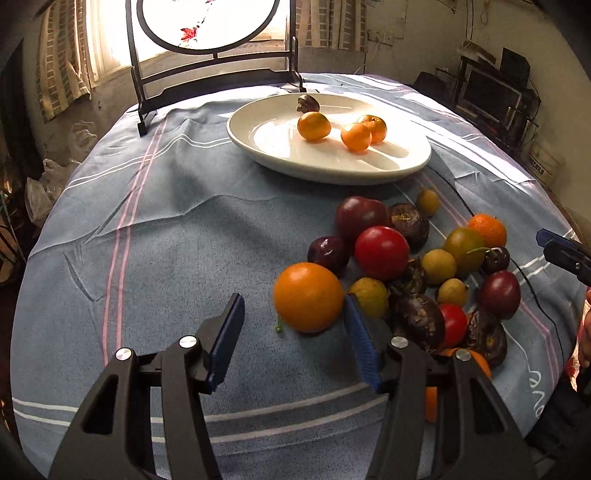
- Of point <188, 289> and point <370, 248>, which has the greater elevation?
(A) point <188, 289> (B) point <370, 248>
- B
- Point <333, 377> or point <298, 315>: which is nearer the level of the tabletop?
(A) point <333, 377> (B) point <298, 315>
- A
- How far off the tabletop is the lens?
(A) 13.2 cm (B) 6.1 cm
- A
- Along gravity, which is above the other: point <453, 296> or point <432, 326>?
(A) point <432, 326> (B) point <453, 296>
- A
